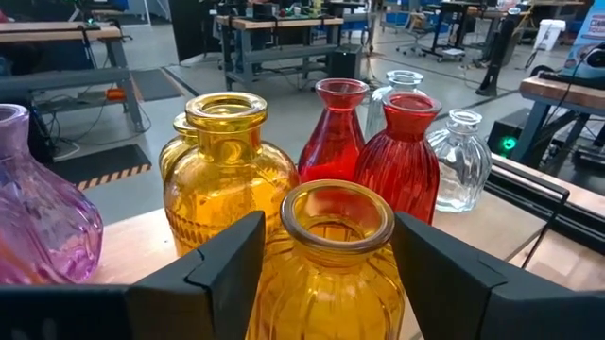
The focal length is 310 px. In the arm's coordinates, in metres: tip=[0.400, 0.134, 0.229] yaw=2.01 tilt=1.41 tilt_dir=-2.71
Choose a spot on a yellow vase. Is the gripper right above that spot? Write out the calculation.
Yellow vase: pixel (233, 178)
Going straight down, the gripper lands at: (332, 231)
Error right in the image ≈ -0.041 m
Error up in the image ≈ 0.033 m
Image right, in the arm's axes = (cos(yaw), sin(yaw)) = (cos(2.01), sin(2.01)) = (-0.425, 0.905)
Image up, in the arm's axes = (-sin(yaw), cos(yaw)) = (-0.905, -0.425)
Move = error right * image right + error up * image up = -0.041 * (-0.425, 0.905) + 0.033 * (-0.905, -0.425) = (-0.012, -0.051) m
New position = tip + move = (0.400, 0.134) + (-0.012, -0.051) = (0.388, 0.083) m
Distance to move = sqrt((-0.012)^2 + (-0.051)^2) = 0.052 m
Lined up (within 0.02 m)? 0.052 >= 0.02, so no
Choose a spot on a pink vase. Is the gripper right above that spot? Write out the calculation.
Pink vase: pixel (51, 226)
Going straight down, the gripper lands at: (332, 231)
Error right in the image ≈ -0.146 m
Error up in the image ≈ 0.043 m
Image right, in the arm's axes = (cos(yaw), sin(yaw)) = (cos(2.01), sin(2.01)) = (-0.425, 0.905)
Image up, in the arm's axes = (-sin(yaw), cos(yaw)) = (-0.905, -0.425)
Move = error right * image right + error up * image up = -0.146 * (-0.425, 0.905) + 0.043 * (-0.905, -0.425) = (0.023, -0.150) m
New position = tip + move = (0.400, 0.134) + (0.023, -0.150) = (0.423, -0.016) m
Distance to move = sqrt(0.023^2 + (-0.150)^2) = 0.152 m
Lined up (within 0.02 m)? 0.152 >= 0.02, so no
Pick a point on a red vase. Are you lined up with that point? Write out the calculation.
Red vase: pixel (335, 144)
Going straight down, the gripper lands at: (332, 231)
Error right in the image ≈ 0.017 m
Error up in the image ≈ 0.141 m
Image right, in the arm's axes = (cos(yaw), sin(yaw)) = (cos(2.01), sin(2.01)) = (-0.425, 0.905)
Image up, in the arm's axes = (-sin(yaw), cos(yaw)) = (-0.905, -0.425)
Move = error right * image right + error up * image up = 0.017 * (-0.425, 0.905) + 0.141 * (-0.905, -0.425) = (-0.135, -0.045) m
New position = tip + move = (0.400, 0.134) + (-0.135, -0.045) = (0.265, 0.089) m
Distance to move = sqrt((-0.135)^2 + (-0.045)^2) = 0.142 m
Lined up (within 0.02 m)? 0.142 >= 0.02, so no
